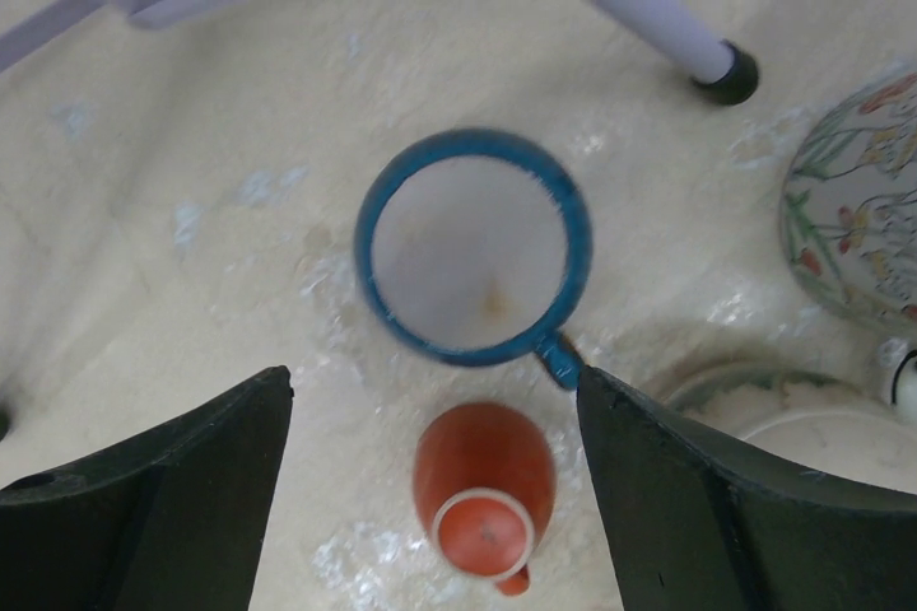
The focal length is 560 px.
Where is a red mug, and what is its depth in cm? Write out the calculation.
Pixel: (484, 463)
Endpoints: (456, 568), (507, 408)
Apparent span = √((507 - 456)² + (568 - 408)²) = 168 px
Real span ≈ 6.9 cm
Depth = focal length × real span / apparent span = 560 × 6.9 / 168 = 23.0 cm
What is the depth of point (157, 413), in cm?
26.7
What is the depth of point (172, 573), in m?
0.079
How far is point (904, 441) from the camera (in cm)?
16.2
